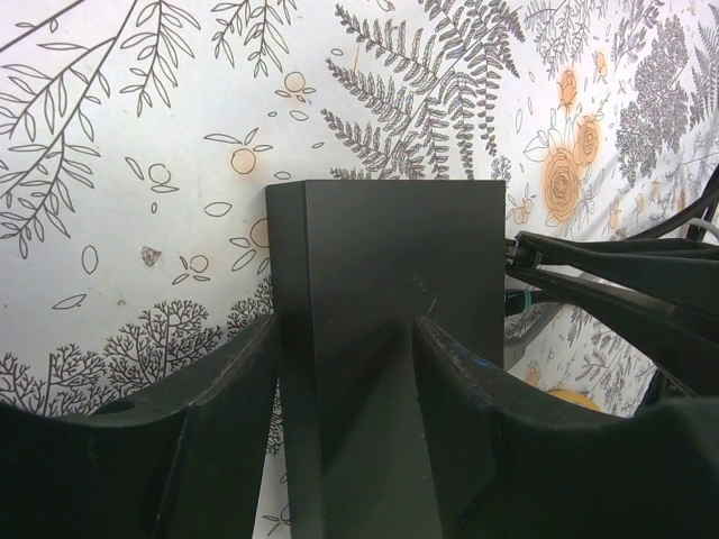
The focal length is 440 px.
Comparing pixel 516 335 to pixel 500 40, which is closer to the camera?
pixel 500 40

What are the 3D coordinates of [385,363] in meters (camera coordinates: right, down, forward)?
(0.012, 0.031, 0.152)

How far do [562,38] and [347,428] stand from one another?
0.798ft

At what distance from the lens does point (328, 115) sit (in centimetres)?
15.9

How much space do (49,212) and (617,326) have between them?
19.7 cm

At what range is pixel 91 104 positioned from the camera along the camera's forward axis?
114 millimetres

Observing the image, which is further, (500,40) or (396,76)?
(500,40)

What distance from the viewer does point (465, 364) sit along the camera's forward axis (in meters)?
0.098

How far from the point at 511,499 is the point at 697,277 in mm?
136

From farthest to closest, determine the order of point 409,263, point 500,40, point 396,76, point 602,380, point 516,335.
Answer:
point 602,380 → point 516,335 → point 500,40 → point 396,76 → point 409,263

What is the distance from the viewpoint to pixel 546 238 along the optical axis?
20.4cm

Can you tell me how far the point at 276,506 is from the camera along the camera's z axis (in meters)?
0.162

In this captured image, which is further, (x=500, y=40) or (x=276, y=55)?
(x=500, y=40)

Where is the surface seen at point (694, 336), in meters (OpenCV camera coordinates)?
(0.118, 0.022, 0.150)

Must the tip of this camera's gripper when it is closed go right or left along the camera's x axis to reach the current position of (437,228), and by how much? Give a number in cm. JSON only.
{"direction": "right", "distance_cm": 3.4}

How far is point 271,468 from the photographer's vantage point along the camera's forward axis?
0.159 m

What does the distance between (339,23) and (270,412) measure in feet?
0.445

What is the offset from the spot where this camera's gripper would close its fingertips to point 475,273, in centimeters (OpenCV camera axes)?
(5.3, -1.8, 3.2)

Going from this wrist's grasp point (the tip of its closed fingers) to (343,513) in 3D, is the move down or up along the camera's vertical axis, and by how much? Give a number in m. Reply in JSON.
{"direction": "down", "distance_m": 0.062}

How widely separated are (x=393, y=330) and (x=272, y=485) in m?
0.072

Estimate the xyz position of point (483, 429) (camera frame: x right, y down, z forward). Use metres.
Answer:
(0.021, 0.025, 0.070)

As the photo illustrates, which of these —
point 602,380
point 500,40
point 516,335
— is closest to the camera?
point 500,40

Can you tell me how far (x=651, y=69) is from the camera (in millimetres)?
324

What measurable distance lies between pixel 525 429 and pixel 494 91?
0.200 meters

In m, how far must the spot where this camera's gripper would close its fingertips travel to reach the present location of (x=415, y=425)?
0.048

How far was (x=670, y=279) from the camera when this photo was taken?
0.158m

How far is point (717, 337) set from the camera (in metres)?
0.146
